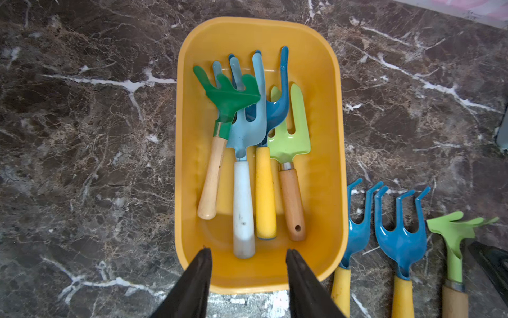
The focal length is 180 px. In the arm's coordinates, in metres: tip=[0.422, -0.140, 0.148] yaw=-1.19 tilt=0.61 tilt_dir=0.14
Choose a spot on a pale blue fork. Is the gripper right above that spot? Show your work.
Pale blue fork: at (247, 123)
Going straight down, the gripper lands at: (233, 217)
Offset right in the picture ≈ 0.016 m
Offset up in the picture ≈ 0.104 m
Picture right, in the arm's axes = (cos(yaw), sin(yaw)) = (cos(-1.19), sin(-1.19)) = (0.372, -0.928)
Picture up, in the arm's axes = (-sin(yaw), cos(yaw)) = (0.928, 0.372)
Move = offset right × picture right + offset up × picture up = 0.016 × (0.372, -0.928) + 0.104 × (0.928, 0.372) = (0.102, 0.024) m
Target = tip + move = (0.422, -0.140) + (0.102, 0.024) = (0.524, -0.116) m
Length of the move = √(0.102² + 0.024²) = 0.105 m
Lined up (within 0.02 m)? 0.105 ≥ 0.02, so no
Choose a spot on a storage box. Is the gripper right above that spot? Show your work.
Storage box: at (327, 178)
Going straight down, the gripper lands at: (233, 217)
Offset right in the picture ≈ 0.103 m
Offset up in the picture ≈ 0.041 m
Picture right, in the arm's axes = (cos(yaw), sin(yaw)) = (cos(-1.19), sin(-1.19)) = (0.372, -0.928)
Picture up, in the arm's axes = (-sin(yaw), cos(yaw)) = (0.928, 0.372)
Move = offset right × picture right + offset up × picture up = 0.103 × (0.372, -0.928) + 0.041 × (0.928, 0.372) = (0.076, -0.080) m
Target = tip + move = (0.422, -0.140) + (0.076, -0.080) = (0.498, -0.220) m
Length of the move = √(0.076² + (-0.080)²) = 0.110 m
Lined up (within 0.02 m)? 0.110 ≥ 0.02, so no
